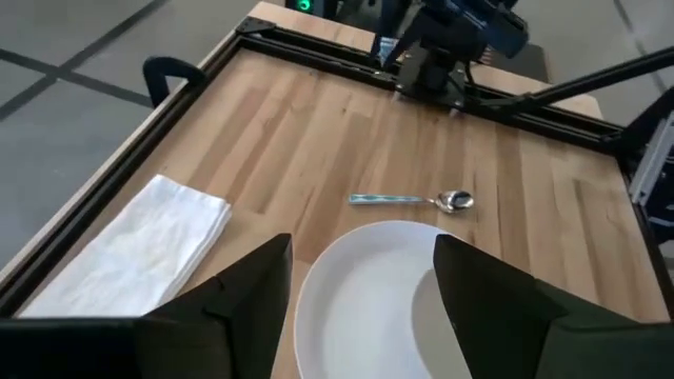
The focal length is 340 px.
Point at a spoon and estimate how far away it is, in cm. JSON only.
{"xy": [453, 201], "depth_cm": 48.8}
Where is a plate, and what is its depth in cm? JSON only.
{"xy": [373, 325], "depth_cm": 38.2}
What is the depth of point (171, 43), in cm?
201.9
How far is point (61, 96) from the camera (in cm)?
164.2
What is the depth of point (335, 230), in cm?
44.9
